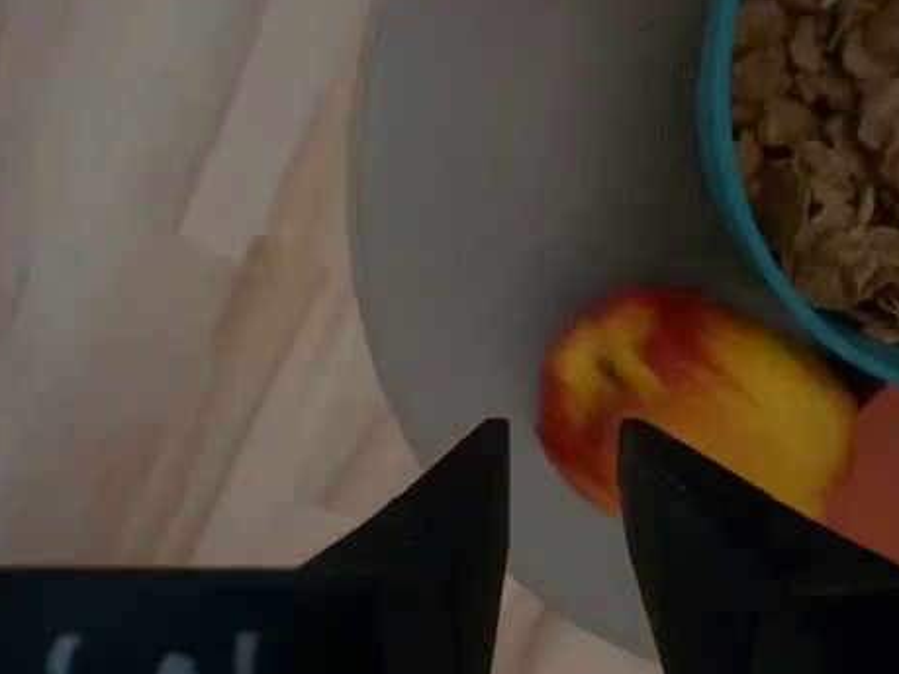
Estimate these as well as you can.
The straight-line distance between the gripper tips and the apple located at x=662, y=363 is 5.3 cm.
